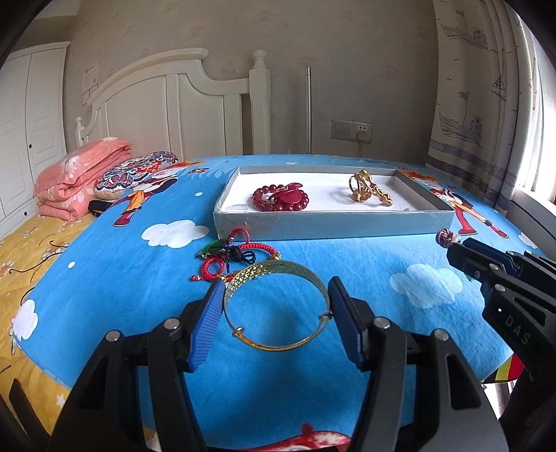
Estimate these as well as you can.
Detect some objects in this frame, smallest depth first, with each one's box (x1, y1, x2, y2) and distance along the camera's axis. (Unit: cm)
red braided bracelet: [191, 242, 281, 282], 16.9 cm
white shallow box: [213, 165, 454, 241], 19.9 cm
gold jewelry: [349, 169, 393, 207], 27.1 cm
colorful patterned pillow: [94, 151, 178, 200], 58.9 cm
wall power socket: [331, 119, 372, 143], 81.2 cm
white wooden headboard: [76, 48, 270, 160], 82.1 cm

